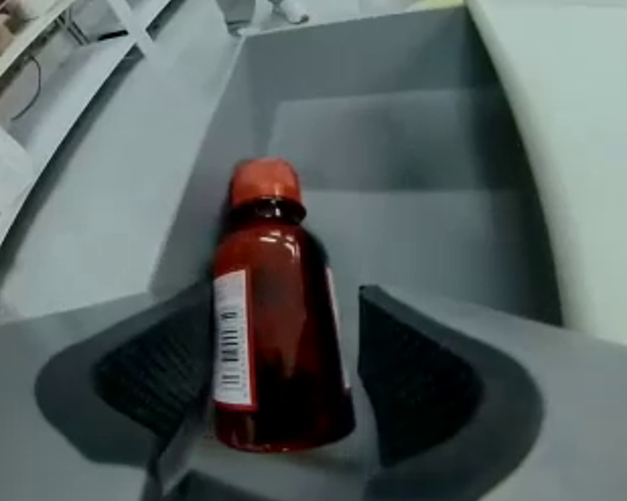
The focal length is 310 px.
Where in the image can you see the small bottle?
[264,268]

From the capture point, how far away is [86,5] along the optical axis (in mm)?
1298

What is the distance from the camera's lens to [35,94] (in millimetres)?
1271

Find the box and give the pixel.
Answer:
(358, 155)

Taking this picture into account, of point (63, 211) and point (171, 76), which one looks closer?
point (63, 211)

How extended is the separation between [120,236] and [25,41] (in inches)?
36.95

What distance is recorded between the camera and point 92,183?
1.182 m

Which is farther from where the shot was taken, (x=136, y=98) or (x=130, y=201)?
(x=136, y=98)

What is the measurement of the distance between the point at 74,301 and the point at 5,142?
0.757 meters

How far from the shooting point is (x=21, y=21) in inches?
30.31

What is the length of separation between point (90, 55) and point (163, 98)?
683 millimetres

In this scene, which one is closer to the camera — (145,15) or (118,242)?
(118,242)

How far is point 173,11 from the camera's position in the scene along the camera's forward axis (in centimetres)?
156.8

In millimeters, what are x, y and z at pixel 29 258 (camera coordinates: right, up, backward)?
(-1254, -141, -1120)

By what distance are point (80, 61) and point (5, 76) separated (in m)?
0.467

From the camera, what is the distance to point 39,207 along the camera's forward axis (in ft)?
3.925

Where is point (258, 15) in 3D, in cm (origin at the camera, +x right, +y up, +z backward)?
(-30.4, 130.3, -136.5)

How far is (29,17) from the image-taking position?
0.749 m

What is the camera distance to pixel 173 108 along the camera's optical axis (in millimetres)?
1241
